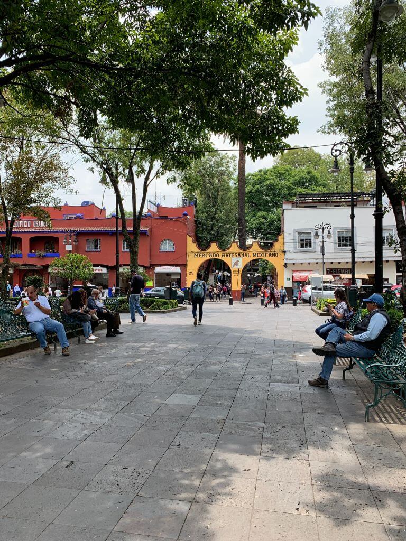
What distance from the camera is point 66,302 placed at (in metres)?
9.03

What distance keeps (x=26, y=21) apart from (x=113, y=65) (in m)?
1.72

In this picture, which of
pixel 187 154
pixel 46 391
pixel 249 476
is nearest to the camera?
pixel 249 476

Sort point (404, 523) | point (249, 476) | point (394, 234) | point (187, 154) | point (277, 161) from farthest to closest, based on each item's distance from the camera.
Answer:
point (277, 161) > point (394, 234) > point (187, 154) > point (249, 476) > point (404, 523)

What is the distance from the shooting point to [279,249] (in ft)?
125

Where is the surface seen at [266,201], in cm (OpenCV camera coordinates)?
(686, -749, 4444)

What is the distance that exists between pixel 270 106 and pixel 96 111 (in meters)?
4.25

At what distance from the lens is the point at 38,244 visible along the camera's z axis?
40.8 meters

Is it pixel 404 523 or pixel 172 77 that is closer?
pixel 404 523

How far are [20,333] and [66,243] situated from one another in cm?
3249

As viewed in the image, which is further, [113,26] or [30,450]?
[113,26]

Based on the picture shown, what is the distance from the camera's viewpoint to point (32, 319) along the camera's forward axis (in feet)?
25.9

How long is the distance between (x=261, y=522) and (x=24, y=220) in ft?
138

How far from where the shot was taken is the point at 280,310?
75.6 ft

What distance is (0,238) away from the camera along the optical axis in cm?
4041

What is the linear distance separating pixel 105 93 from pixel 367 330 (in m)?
6.95

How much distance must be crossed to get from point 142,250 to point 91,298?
2905 cm

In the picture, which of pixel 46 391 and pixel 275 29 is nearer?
pixel 46 391

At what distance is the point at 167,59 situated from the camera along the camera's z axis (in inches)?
308

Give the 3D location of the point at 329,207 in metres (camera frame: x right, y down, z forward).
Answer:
(11.31, -5.62, 36.72)

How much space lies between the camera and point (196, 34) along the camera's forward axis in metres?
7.70

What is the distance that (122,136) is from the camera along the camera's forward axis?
17.6 m

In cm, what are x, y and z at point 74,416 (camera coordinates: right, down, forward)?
(-142, 161, 454)
